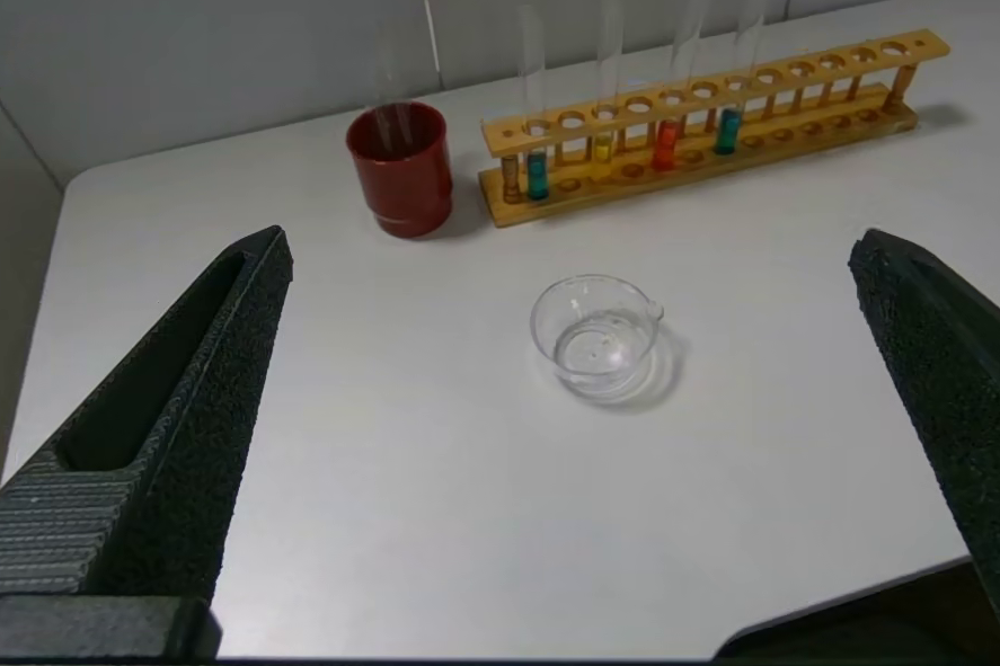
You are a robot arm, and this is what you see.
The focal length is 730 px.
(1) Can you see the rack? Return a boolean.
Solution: True
